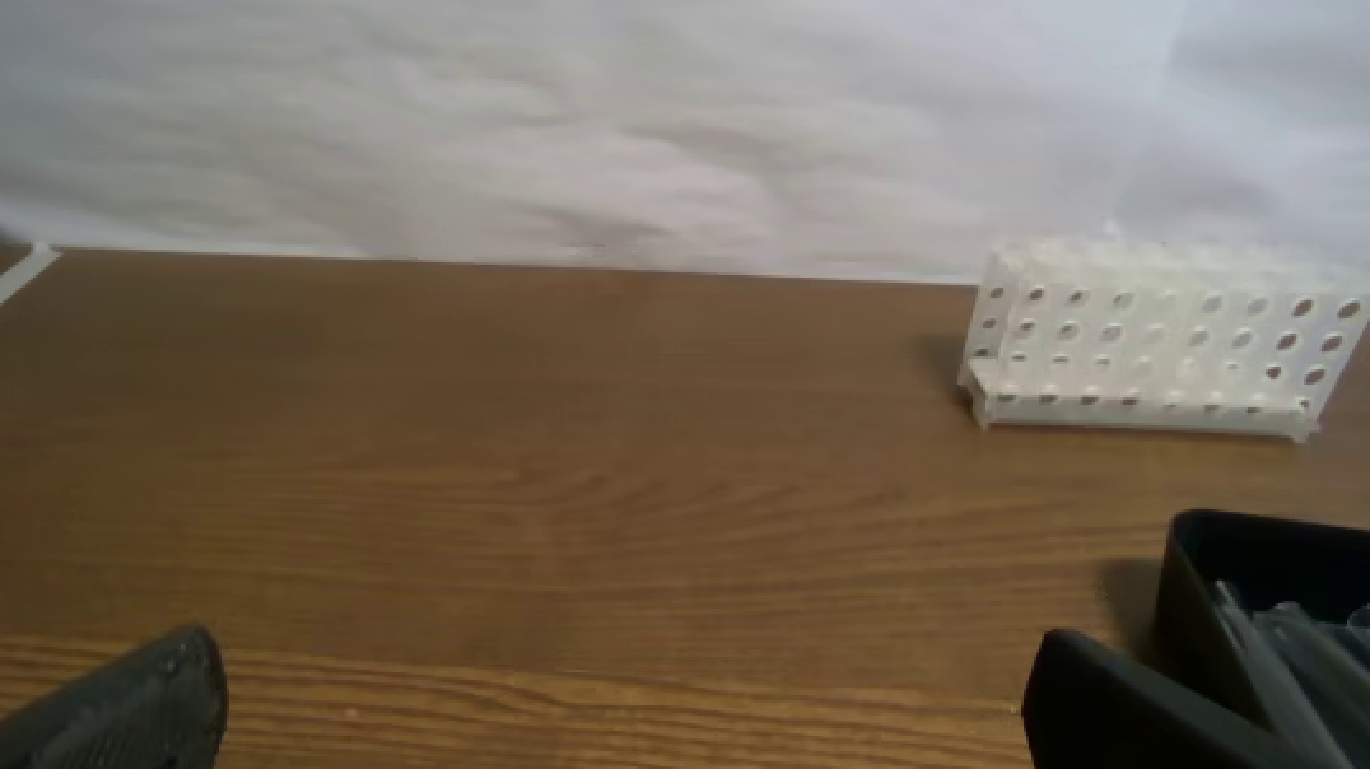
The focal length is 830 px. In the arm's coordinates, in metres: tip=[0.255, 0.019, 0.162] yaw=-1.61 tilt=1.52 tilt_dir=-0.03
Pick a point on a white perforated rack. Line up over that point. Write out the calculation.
White perforated rack: pixel (1131, 334)
Spot straight below the gripper: below the image
Error right in the image ≈ 0.259 m
Error up in the image ≈ 0.329 m
Image right, in the arm's axes = (cos(yaw), sin(yaw)) = (cos(-1.61), sin(-1.61)) = (-0.039, -0.999)
Image up, in the arm's axes = (-sin(yaw), cos(yaw)) = (0.999, -0.039)
Move = error right * image right + error up * image up = 0.259 * (-0.039, -0.999) + 0.329 * (0.999, -0.039) = (0.319, -0.272) m
Target = tip + move = (0.255, 0.019) + (0.319, -0.272) = (0.574, -0.253) m
Distance to move = sqrt(0.319^2 + (-0.272)^2) = 0.419 m
Already lined up (within 0.02 m)? 0.419 >= 0.02, so no
